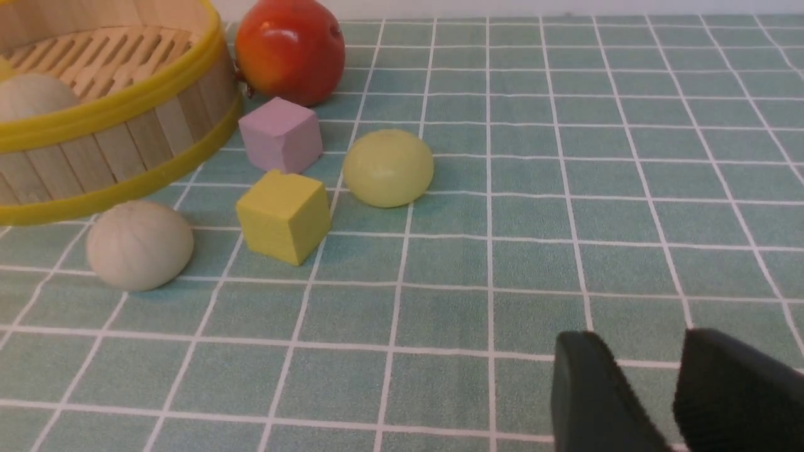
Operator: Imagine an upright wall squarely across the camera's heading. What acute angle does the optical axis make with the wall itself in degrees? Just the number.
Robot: 46
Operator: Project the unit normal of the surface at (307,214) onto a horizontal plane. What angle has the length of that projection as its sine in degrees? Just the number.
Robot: 87
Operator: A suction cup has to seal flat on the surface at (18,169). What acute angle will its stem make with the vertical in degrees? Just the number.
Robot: 89
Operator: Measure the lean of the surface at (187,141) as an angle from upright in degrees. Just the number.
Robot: 3
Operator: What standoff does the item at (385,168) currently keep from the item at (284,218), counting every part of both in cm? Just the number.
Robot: 2
